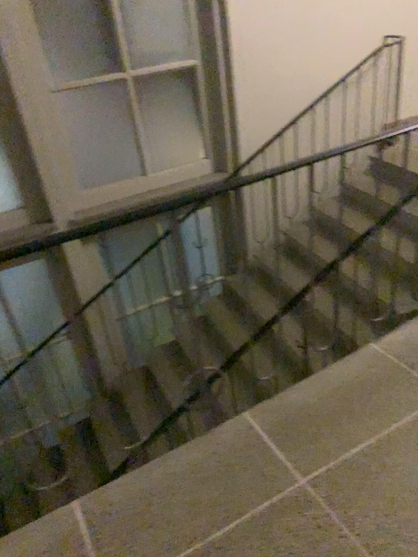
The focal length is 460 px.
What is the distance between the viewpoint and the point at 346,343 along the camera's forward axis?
3.24 metres

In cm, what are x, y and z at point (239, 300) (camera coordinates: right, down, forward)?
(28, 25, 415)

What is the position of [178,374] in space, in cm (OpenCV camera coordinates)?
(-26, 89, 405)

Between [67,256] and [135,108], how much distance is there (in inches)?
54.9

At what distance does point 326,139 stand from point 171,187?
1.62 m

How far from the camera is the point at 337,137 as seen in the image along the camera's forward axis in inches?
182

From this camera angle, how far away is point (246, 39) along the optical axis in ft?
12.6

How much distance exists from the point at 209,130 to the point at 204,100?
263 millimetres

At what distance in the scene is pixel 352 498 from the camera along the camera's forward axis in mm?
1453

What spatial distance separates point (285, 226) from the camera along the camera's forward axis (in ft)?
14.5

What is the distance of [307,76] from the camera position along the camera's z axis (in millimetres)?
4293

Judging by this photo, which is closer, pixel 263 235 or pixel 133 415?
pixel 133 415

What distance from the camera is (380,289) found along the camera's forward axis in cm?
331

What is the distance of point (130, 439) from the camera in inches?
150

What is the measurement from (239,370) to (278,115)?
8.60 ft

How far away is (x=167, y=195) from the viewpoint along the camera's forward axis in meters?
4.05

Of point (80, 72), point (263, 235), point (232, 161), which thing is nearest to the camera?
point (80, 72)

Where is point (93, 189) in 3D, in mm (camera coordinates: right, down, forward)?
(-979, -712, 3980)

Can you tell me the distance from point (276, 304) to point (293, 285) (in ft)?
0.77

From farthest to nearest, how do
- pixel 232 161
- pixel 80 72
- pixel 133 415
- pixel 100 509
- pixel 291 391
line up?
pixel 232 161, pixel 133 415, pixel 80 72, pixel 291 391, pixel 100 509

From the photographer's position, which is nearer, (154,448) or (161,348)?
(154,448)

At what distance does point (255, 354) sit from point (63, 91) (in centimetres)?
251
